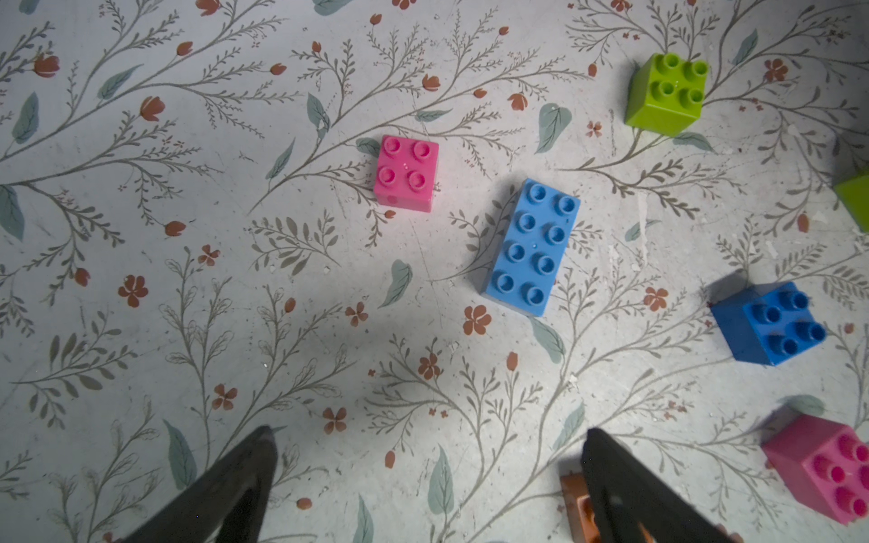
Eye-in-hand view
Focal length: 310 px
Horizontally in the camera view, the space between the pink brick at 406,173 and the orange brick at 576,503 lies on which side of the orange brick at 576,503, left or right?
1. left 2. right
1. left
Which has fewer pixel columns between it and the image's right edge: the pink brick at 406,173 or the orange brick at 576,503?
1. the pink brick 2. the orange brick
2. the orange brick
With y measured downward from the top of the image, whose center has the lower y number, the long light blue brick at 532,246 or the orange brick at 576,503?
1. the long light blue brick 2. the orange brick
1. the long light blue brick
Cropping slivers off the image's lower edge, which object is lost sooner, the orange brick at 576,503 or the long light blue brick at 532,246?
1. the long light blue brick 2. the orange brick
2. the orange brick
